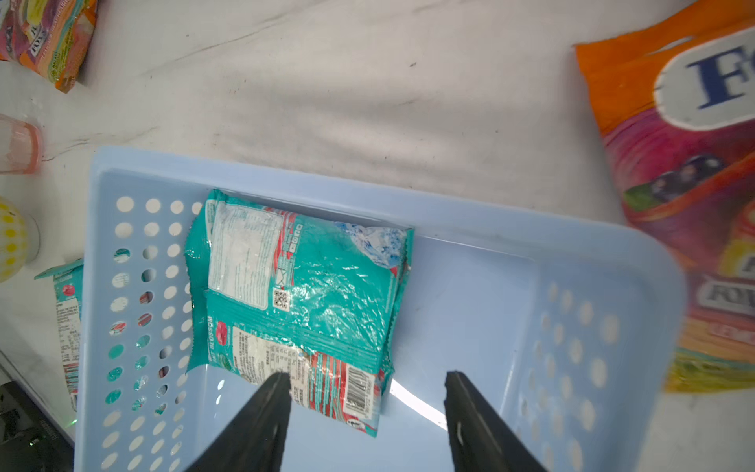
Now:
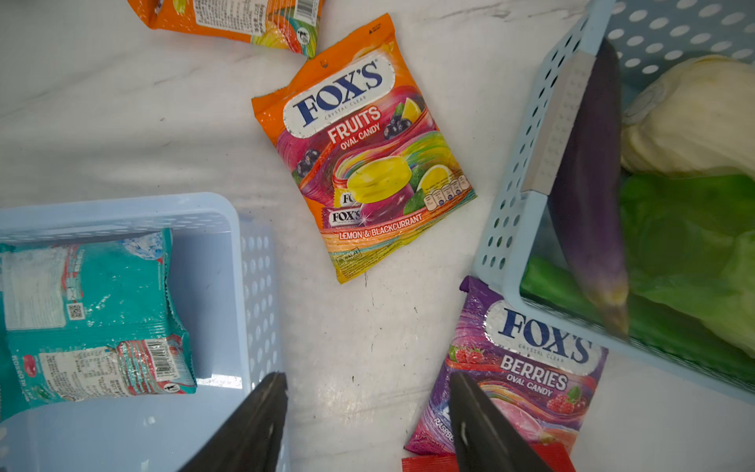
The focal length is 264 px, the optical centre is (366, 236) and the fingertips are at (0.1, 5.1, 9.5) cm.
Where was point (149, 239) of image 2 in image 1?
[381, 236]
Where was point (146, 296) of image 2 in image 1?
[366, 313]
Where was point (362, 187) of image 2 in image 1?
out of view
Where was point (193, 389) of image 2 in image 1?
[375, 432]
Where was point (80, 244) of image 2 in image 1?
[295, 213]
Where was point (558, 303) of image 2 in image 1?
out of view
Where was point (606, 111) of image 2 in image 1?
out of view
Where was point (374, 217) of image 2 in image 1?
out of view
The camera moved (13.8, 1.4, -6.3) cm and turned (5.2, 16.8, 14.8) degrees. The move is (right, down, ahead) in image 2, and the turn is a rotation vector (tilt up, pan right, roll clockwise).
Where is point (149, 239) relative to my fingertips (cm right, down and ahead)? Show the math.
Same point in image 1: (381, 236)
Lens distortion: small
With the camera's turn undone = (381, 236) rotated by (-5.2, -16.8, -14.8) degrees = (306, 267)
Disparity in x = 306 - 149 = 157 px
Pixels from centre = 306 - 366 = -60 px
Depth = (focal length * move right - pixels from centre * move ahead) / disparity = (264 * 13.8 - (-60) * (-6.3)) / 157 = (3643.2 - 378) / 157 = 3265.2 / 157 = 20.8 cm
Right of the camera = (x - centre x) * depth / focal length = (149 - 366) * 20.8 / 264 = -17.1 cm
Down from the camera = (y - centre y) * depth / focal length = (239 - 236) * 20.8 / 264 = 0.2 cm
Offset = (right, down, depth) - fingertips = (-17.1, 0.2, 20.8) - (0.1, 5.1, 9.5) = (-17.2, -4.9, 11.3) cm
Would the fingertips close on that exact spot? no
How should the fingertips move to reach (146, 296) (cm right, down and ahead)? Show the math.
Same point in image 1: (366, 313)
Lens distortion: small
With the camera's turn undone = (366, 313) rotated by (-5.2, -16.8, -14.8) degrees = (311, 350)
Disparity in x = 311 - 146 = 165 px
Pixels from centre = 311 - 366 = -55 px
Depth = (focal length * move right - pixels from centre * move ahead) / disparity = (264 * 13.8 - (-55) * (-6.3)) / 165 = (3643.2 - 346.5) / 165 = 3296.7 / 165 = 20.0 cm
Right of the camera ≈ -16.7 cm
Down from the camera ≈ 4.2 cm
Offset = (right, down, depth) - fingertips = (-16.7, 4.2, 20.0) - (0.1, 5.1, 9.5) = (-16.8, -0.9, 10.5) cm
Would the fingertips close on that exact spot? no
